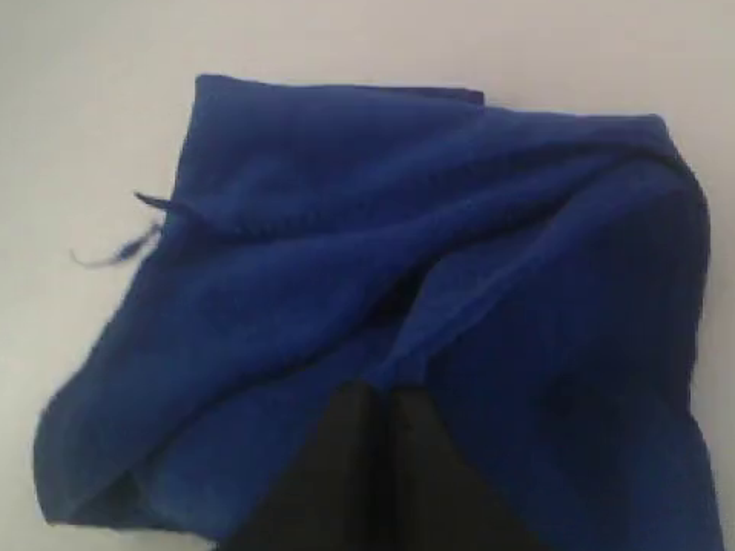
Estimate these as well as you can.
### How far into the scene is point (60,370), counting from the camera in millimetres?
277

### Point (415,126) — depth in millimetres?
247

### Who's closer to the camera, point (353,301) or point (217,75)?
point (353,301)

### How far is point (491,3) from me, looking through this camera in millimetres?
285

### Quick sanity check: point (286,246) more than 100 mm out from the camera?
yep

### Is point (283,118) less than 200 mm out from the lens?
nope

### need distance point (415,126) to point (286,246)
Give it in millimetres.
58

